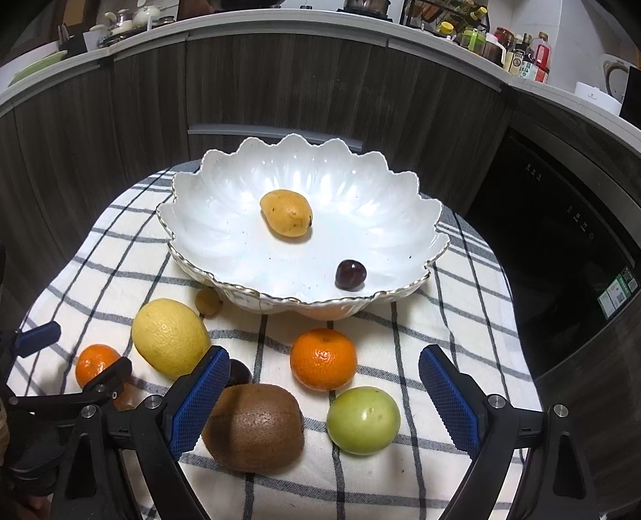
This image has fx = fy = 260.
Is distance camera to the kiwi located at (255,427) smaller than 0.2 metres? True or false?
True.
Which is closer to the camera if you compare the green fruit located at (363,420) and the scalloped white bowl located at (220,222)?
The green fruit.
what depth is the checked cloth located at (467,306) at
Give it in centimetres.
25.5 centimetres.
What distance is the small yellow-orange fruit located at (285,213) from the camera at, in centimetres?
25.7 centimetres.
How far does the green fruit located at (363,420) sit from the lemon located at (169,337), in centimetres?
12.9 centimetres.
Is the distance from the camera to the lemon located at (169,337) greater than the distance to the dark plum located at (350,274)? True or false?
False.
